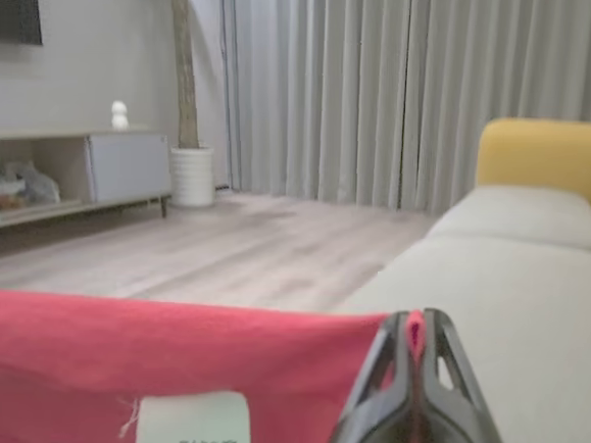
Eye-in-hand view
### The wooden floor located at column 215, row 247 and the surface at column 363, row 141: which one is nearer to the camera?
The wooden floor located at column 215, row 247.

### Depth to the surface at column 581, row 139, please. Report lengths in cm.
Around 214.7 cm.

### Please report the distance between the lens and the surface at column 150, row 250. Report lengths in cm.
Around 243.6 cm.

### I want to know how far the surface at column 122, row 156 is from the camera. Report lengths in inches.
Around 109.1 in.

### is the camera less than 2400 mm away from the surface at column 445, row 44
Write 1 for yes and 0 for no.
0

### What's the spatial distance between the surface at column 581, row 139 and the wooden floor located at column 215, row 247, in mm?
Around 1760 mm.

